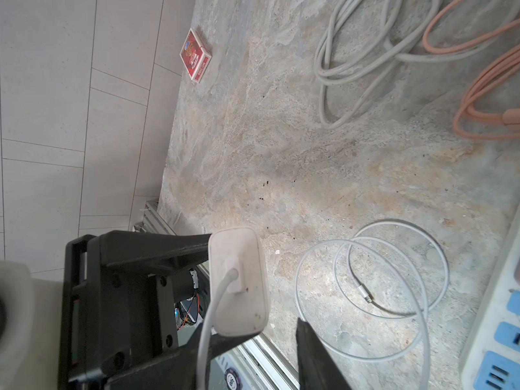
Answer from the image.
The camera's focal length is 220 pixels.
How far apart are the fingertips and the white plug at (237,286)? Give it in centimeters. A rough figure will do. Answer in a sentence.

The distance from the fingertips to the white plug at (237,286) is 2 centimeters.

